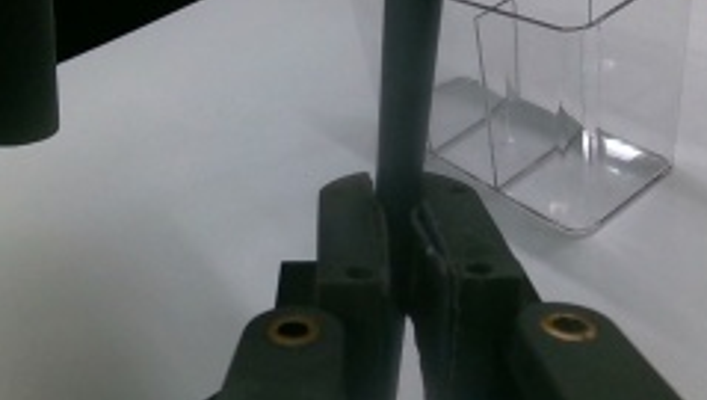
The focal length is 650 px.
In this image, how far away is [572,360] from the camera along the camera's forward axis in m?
0.063

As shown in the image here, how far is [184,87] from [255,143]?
10.1 centimetres

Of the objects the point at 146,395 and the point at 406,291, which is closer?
the point at 406,291

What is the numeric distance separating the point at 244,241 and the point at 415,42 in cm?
21.5

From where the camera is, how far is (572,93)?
20.2cm

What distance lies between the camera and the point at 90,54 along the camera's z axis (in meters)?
0.499

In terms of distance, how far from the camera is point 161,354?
24.4 cm

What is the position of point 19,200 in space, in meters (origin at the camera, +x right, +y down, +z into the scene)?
(-0.187, 0.000, 0.354)

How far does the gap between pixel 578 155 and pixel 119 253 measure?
20.5 centimetres

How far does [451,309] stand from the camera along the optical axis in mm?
75

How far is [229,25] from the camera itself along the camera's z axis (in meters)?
0.475

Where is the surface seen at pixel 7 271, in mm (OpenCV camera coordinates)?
(-168, 34, 307)

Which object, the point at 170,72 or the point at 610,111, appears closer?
the point at 610,111

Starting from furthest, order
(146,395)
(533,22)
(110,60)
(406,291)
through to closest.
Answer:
(110,60)
(146,395)
(533,22)
(406,291)

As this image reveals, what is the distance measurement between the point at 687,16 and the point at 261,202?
0.187 metres

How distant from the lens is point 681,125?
0.901 ft

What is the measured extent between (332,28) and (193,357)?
25.9 cm

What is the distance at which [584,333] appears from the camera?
0.068m

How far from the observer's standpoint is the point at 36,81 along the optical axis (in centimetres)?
15.3

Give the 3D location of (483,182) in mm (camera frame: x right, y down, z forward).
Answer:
(55, -8, 274)

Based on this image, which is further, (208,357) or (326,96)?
(326,96)

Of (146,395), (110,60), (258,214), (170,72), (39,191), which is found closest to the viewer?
(146,395)

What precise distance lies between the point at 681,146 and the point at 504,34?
4.18 inches
